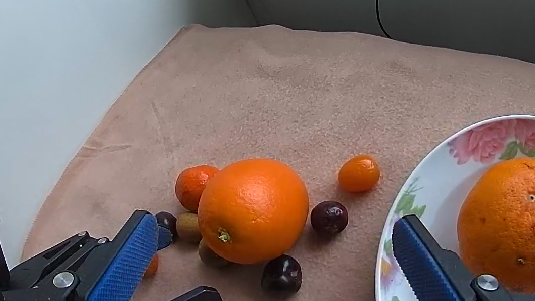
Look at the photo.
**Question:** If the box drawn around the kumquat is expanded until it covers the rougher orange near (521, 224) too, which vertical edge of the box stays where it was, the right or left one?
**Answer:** left

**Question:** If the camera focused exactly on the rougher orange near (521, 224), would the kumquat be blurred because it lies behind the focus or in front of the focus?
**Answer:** behind the focus

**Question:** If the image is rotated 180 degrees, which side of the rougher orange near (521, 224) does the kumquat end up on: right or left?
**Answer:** right

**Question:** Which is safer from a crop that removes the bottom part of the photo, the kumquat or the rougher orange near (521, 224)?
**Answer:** the kumquat

